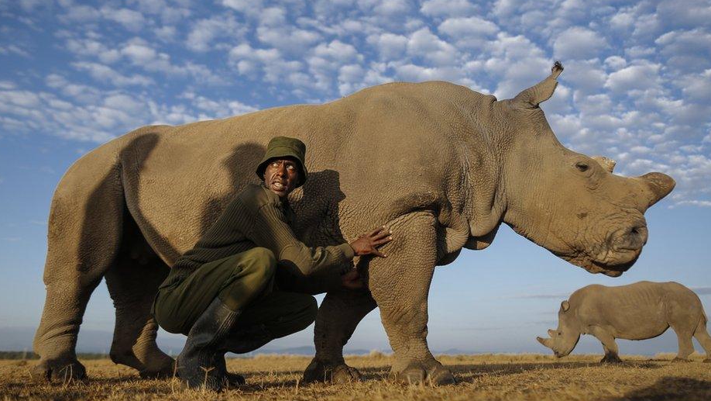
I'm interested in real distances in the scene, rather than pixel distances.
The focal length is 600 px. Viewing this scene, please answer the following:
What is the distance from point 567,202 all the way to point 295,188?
2.53m

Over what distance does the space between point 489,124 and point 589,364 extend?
4.43 meters

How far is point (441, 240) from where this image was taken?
15.7 feet

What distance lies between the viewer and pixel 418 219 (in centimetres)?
441

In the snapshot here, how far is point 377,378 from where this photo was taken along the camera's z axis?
5.12m

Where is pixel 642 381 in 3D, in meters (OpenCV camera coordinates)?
(1.89, 1.20, 3.96)

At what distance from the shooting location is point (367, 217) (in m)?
4.48

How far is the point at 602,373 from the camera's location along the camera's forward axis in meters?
5.48

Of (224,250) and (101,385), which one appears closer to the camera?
(224,250)

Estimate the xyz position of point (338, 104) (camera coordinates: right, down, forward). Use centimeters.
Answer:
(-14, -84, 524)

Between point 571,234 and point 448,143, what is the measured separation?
1.43 meters

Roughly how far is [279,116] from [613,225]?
121 inches

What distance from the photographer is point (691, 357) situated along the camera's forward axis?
37.1ft

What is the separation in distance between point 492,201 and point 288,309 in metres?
2.11

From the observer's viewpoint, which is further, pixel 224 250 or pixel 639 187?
pixel 639 187

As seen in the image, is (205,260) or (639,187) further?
(639,187)

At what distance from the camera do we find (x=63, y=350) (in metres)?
5.44

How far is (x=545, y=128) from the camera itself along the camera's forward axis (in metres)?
5.59

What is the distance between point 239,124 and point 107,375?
11.0 ft

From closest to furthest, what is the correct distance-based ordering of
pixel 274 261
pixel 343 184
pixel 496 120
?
pixel 274 261
pixel 343 184
pixel 496 120

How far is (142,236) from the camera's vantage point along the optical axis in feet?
19.7

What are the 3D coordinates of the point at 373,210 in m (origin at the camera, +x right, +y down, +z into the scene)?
(0.14, 0.07, 4.46)

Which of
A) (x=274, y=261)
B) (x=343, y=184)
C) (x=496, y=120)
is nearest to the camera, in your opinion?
(x=274, y=261)
